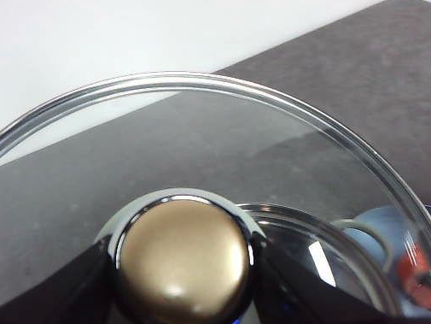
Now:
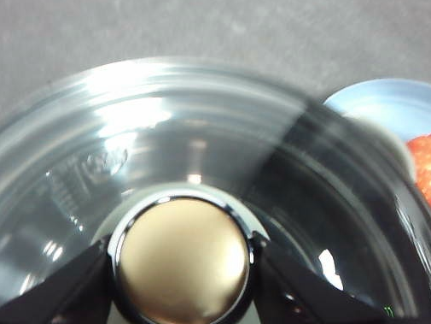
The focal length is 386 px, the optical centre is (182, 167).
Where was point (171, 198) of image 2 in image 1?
moved
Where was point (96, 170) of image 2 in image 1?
hidden
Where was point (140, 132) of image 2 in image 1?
hidden
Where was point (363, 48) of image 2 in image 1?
hidden
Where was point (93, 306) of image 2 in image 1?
on the gripper
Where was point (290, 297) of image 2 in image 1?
on the gripper
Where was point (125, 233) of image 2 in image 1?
moved
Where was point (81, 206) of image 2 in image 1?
hidden
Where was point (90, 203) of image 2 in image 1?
hidden
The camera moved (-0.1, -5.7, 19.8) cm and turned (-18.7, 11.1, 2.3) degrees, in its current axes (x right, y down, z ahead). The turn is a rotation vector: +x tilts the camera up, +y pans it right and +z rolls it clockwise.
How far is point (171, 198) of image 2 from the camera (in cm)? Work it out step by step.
Match in image 1: it moved, so can't triangulate
Depth ≈ 11.6 cm
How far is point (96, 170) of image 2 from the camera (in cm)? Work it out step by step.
Match in image 1: hidden, so can't triangulate
Depth ≈ 24.4 cm
